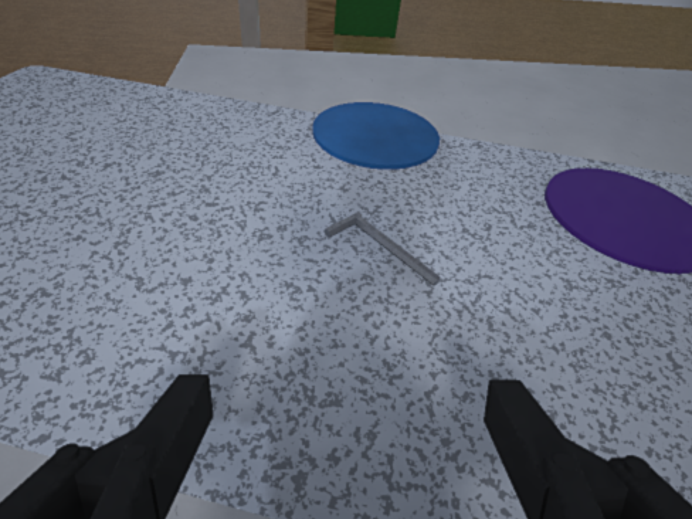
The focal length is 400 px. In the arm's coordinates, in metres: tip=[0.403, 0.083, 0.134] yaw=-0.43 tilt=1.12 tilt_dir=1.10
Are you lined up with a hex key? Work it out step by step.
Hex key: pixel (384, 243)
Spot straight below the gripper: (337, 448)
Gap right in the picture ~ 0.024 m
Gap up in the picture ~ 0.109 m
Picture right, in the arm's axes = (cos(yaw), sin(yaw)) = (cos(-0.43), sin(-0.43)) = (0.909, -0.417)
Picture up, in the arm's axes = (-sin(yaw), cos(yaw)) = (0.417, 0.909)
Move = gap right * picture right + gap up * picture up = 0.024 * (0.909, -0.417) + 0.109 * (0.417, 0.909) = (0.067, 0.089) m
New position = tip + move = (0.403, 0.083) + (0.067, 0.089) = (0.470, 0.172) m
Length of the move = sqrt(0.067**2 + 0.089**2) = 0.111 m
Lined up (within 0.02 m)? 0.111 >= 0.02, so no
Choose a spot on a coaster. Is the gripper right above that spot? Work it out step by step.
Coaster: pixel (376, 135)
Spot straight below the gripper: (337, 448)
Gap right in the picture ~ 0.024 m
Gap up in the picture ~ 0.232 m
Picture right, in the arm's axes = (cos(yaw), sin(yaw)) = (cos(-0.43), sin(-0.43)) = (0.909, -0.417)
Picture up, in the arm's axes = (-sin(yaw), cos(yaw)) = (0.417, 0.909)
Move = gap right * picture right + gap up * picture up = 0.024 * (0.909, -0.417) + 0.232 * (0.417, 0.909) = (0.119, 0.201) m
New position = tip + move = (0.403, 0.083) + (0.119, 0.201) = (0.522, 0.284) m
Length of the move = sqrt(0.119**2 + 0.201**2) = 0.234 m
Lined up (within 0.02 m)? 0.234 >= 0.02, so no
